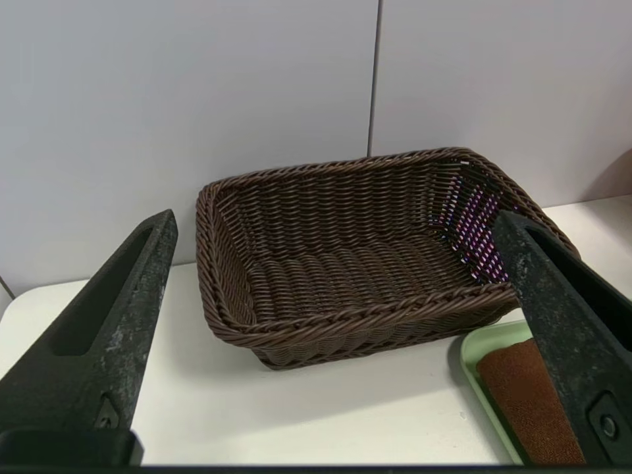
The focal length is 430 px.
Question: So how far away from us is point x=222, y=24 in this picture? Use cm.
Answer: Depth: 33.5 cm.

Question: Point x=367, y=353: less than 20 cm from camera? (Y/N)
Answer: N

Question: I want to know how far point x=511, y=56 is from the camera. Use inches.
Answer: Depth: 16.3 in.

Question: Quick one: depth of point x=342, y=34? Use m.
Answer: 0.361 m.

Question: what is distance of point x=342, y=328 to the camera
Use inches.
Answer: The camera is 11.6 in from point x=342, y=328.

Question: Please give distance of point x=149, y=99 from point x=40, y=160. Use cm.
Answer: About 11.8 cm, straight-line.

